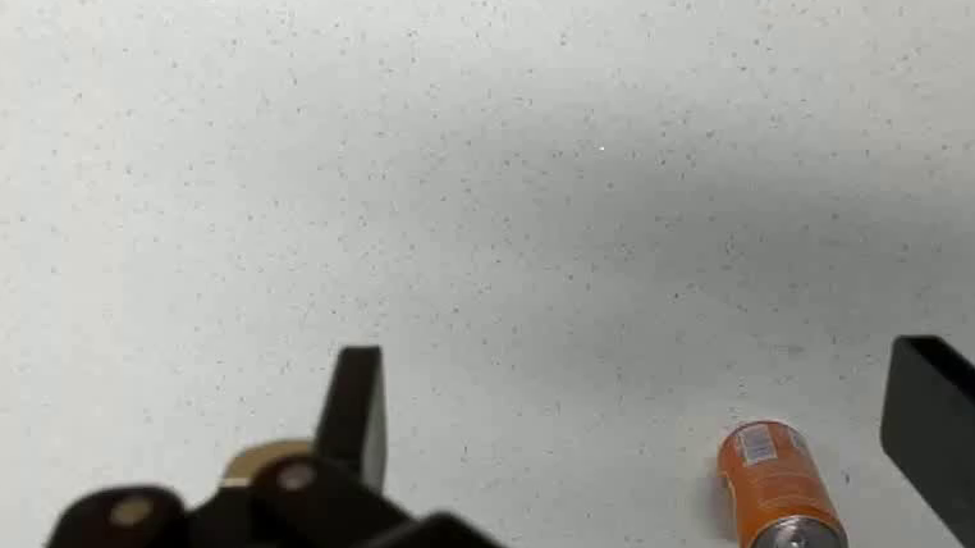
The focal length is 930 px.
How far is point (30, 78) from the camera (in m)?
0.57
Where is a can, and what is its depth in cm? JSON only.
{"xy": [788, 528], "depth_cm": 50.9}
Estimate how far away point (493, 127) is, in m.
0.55
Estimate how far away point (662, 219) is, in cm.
55.7
